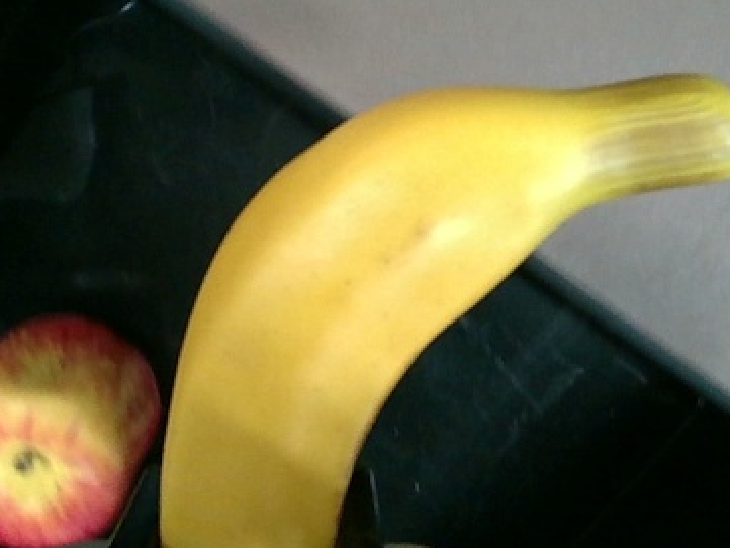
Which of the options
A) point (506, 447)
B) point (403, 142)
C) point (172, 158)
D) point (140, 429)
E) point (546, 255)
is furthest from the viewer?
point (506, 447)

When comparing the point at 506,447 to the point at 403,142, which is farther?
the point at 506,447

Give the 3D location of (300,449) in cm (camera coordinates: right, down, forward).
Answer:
(-1.0, 2.7, 12.2)

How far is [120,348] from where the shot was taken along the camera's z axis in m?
0.277

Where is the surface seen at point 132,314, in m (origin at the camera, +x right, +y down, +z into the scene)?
(-0.091, 0.016, 0.299)

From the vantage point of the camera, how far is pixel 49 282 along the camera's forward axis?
0.293 meters

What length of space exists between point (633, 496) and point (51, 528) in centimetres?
22.4

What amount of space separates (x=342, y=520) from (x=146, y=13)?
20.1cm

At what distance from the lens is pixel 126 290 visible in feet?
0.971

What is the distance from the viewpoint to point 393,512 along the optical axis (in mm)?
330

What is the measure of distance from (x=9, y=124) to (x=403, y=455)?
7.86 inches

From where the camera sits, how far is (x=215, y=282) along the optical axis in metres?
0.122

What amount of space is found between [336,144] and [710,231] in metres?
0.229

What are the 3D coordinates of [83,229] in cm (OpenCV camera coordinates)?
(-10.6, -1.7, 28.8)

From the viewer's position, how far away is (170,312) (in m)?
0.300

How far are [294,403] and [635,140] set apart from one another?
0.064 m

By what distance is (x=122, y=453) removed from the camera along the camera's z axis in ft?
0.823

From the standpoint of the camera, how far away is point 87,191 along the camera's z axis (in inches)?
11.19

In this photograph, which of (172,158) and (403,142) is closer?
(403,142)

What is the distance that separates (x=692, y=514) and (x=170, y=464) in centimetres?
24.0

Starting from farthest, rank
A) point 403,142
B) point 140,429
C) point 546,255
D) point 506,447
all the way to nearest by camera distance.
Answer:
1. point 506,447
2. point 546,255
3. point 140,429
4. point 403,142

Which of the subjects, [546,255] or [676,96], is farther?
[546,255]

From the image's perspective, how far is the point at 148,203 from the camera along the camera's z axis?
28.7 centimetres
